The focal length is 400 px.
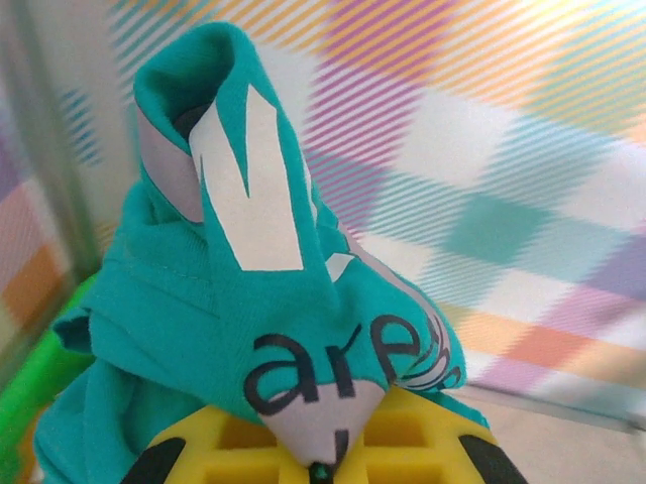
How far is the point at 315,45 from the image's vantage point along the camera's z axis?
319 mm

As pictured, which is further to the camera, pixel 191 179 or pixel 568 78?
pixel 568 78

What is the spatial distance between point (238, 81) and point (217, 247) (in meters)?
0.032

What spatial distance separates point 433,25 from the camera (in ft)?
0.971

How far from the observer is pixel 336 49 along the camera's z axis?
31.8 centimetres

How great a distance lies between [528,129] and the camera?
0.342m

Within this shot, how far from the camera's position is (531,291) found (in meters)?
0.481

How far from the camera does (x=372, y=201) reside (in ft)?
1.375

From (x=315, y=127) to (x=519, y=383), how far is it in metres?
0.531

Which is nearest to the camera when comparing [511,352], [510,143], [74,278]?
[510,143]

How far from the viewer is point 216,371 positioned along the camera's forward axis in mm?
67

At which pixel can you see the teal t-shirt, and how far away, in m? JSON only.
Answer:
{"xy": [203, 304], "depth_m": 0.071}

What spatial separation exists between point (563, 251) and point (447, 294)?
140 mm

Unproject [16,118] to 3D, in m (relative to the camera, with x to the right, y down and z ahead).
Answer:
(-0.278, -0.116, 0.362)

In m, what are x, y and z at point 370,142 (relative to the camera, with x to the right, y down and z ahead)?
(0.050, -0.095, 0.372)

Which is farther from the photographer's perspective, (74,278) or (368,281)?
(74,278)

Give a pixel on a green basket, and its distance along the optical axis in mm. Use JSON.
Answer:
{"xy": [30, 374], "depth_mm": 408}

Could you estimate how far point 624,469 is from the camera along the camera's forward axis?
587 mm

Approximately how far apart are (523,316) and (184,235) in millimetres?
534
